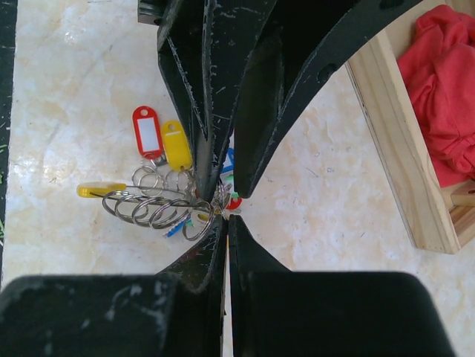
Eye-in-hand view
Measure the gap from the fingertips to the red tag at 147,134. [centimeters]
15.3 cm
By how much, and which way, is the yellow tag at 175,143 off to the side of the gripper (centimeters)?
5.2 cm left
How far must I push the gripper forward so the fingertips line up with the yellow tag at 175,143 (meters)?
0.116 m
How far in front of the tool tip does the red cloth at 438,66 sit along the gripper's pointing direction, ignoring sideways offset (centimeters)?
22.5 cm
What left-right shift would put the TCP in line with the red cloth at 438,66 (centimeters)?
23.0 cm right
